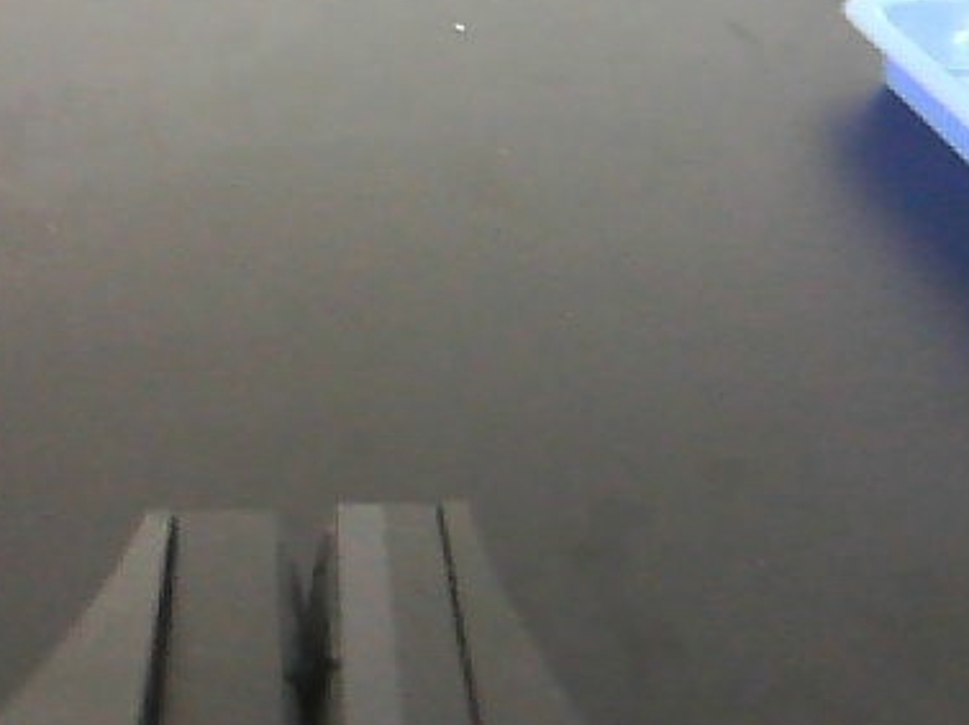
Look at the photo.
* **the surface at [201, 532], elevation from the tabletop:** 143 millimeters
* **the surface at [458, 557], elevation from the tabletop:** 146 millimeters
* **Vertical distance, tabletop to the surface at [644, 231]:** 0 millimeters
